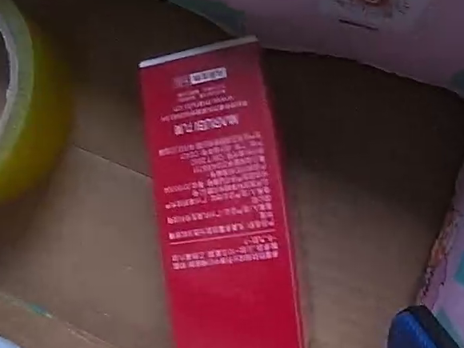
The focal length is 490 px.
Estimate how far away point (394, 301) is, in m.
0.167
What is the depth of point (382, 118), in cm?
17.3
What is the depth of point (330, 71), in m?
0.178
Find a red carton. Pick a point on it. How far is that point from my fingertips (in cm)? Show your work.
Where the fingertips would meet: pixel (180, 306), depth ~ 12.9 cm
Red carton: pixel (210, 132), depth ~ 15.3 cm
Forward = object depth - fingertip depth = 15.3 - 12.9 = 2.4 cm
Right of the fingertips ~ 1.0 cm
Down from the fingertips ~ -4.9 cm
Straight-line distance = sqrt(forward**2 + right**2 + down**2) = sqrt(2.4**2 + 1.0**2 + (-4.9)**2) = 5.5 cm
